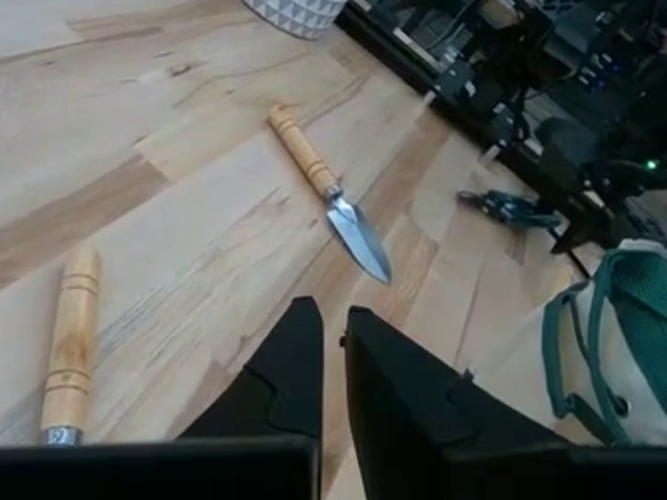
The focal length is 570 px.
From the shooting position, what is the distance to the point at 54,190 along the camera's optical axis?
0.971ft

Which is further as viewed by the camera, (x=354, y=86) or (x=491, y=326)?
(x=354, y=86)

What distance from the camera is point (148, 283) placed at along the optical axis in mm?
293

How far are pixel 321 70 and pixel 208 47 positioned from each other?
155 millimetres

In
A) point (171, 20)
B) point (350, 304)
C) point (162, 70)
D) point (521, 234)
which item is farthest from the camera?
point (521, 234)

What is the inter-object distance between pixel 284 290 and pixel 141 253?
3.62 inches

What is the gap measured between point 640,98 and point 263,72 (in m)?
0.36

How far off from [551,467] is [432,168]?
23.39 inches

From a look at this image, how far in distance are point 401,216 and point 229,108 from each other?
6.91 inches

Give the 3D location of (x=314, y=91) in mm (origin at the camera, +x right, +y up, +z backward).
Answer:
(-20, 161, -569)

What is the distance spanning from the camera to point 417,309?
0.42 meters

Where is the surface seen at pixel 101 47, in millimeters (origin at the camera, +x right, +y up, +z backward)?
(-173, 151, -405)

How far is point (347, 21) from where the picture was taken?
29.82 inches

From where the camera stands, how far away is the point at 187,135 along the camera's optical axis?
397mm

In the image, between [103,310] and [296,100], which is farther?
[296,100]

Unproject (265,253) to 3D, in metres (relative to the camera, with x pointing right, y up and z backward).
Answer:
(-0.045, -0.002, -0.365)

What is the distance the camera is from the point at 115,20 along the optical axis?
441mm

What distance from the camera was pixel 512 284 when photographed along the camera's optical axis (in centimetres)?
54.1

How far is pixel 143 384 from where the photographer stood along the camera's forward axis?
0.26m

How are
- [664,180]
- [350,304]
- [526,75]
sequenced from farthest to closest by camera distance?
[526,75]
[664,180]
[350,304]

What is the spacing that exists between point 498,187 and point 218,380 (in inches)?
19.91

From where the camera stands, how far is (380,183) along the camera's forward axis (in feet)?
1.71

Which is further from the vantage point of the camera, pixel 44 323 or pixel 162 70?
pixel 162 70
